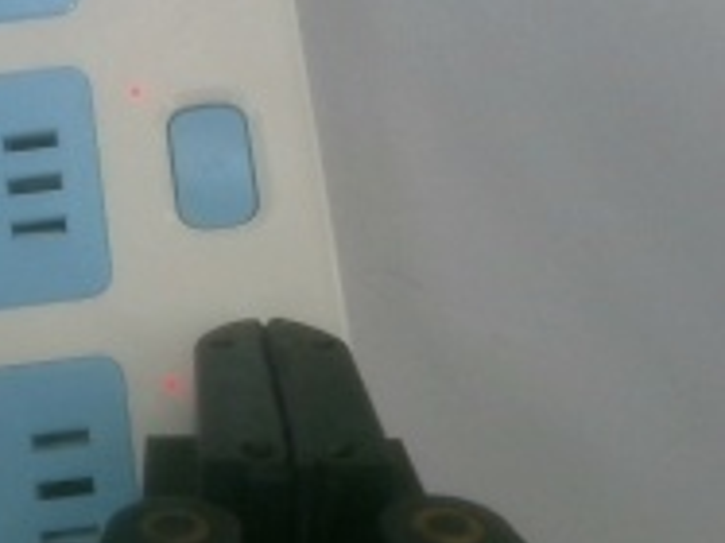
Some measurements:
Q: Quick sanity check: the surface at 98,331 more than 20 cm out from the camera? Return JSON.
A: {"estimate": false}
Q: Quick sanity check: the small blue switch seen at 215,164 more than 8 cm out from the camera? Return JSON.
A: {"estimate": true}
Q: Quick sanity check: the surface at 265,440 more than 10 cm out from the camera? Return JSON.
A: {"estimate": false}
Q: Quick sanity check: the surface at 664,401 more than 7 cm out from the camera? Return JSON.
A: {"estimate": true}
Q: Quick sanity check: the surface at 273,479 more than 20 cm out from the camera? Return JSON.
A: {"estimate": false}
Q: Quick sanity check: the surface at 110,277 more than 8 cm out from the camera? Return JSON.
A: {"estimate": true}
